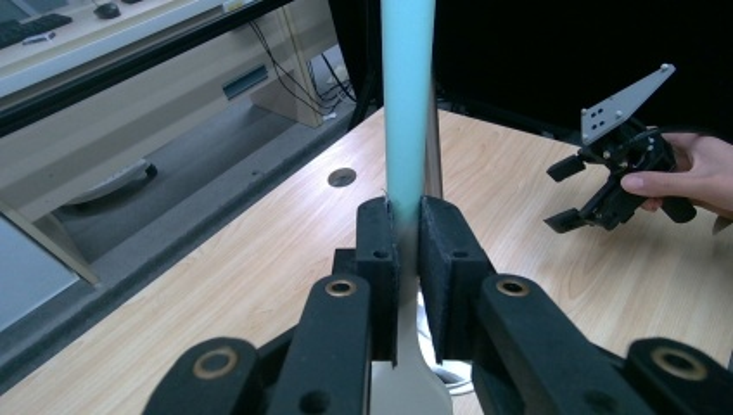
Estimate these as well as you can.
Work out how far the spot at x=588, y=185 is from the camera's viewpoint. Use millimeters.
roughly 520mm
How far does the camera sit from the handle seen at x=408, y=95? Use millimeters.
roughly 82mm
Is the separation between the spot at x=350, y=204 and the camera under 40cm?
nope
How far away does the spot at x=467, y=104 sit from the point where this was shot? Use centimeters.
roughly 148.2cm
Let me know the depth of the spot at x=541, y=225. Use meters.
roughly 0.488m
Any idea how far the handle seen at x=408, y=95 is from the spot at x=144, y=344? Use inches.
roughly 20.2in
